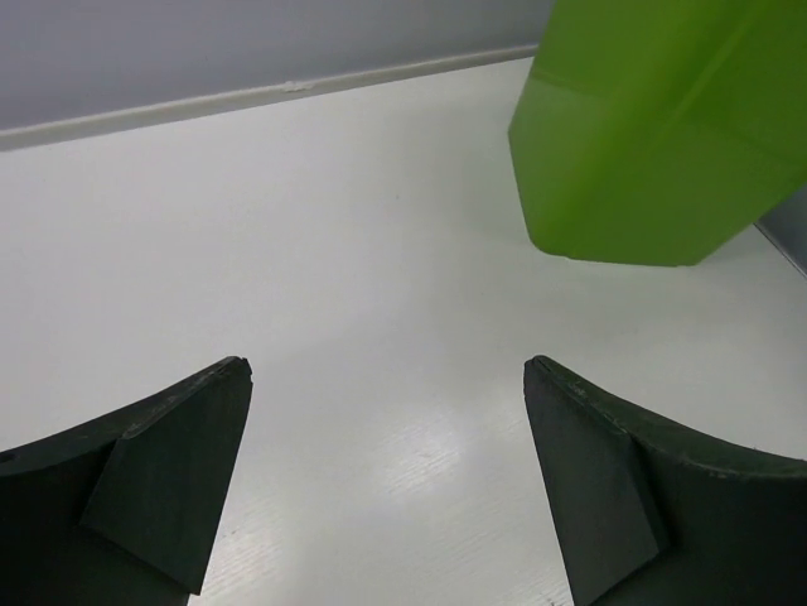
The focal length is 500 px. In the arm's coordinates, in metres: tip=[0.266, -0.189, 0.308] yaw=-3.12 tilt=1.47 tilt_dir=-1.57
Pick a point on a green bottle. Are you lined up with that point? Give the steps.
Green bottle: pixel (660, 126)
Where the gripper would land if lowered straight down: (338, 529)
Offset right in the image ≈ 0.235 m
Offset up in the image ≈ 0.283 m
Image right, in the arm's axes = (cos(yaw), sin(yaw)) = (cos(-3.12), sin(-3.12)) = (-1.000, -0.022)
Image up, in the arm's axes = (-sin(yaw), cos(yaw)) = (0.022, -1.000)
Move = offset right × image right + offset up × image up = 0.235 × (-1.000, -0.022) + 0.283 × (0.022, -1.000) = (-0.229, -0.288) m
Goal = tip + move = (0.266, -0.189) + (-0.229, -0.288) = (0.037, -0.477) m
Length of the move = √((-0.229)² + (-0.288)²) = 0.368 m
Lined up (within 0.02 m)? 0.368 ≥ 0.02, so no
